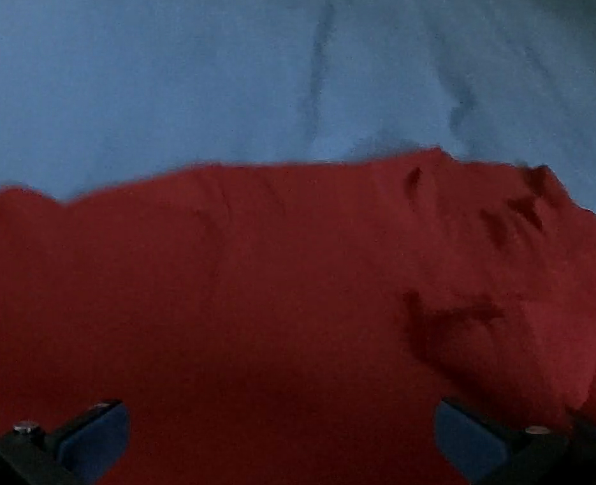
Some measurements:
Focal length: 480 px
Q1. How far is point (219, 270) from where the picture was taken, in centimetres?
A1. 22.1 cm

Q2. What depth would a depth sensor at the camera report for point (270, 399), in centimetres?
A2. 18.6 cm

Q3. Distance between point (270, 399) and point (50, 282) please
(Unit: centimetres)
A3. 11.5 cm

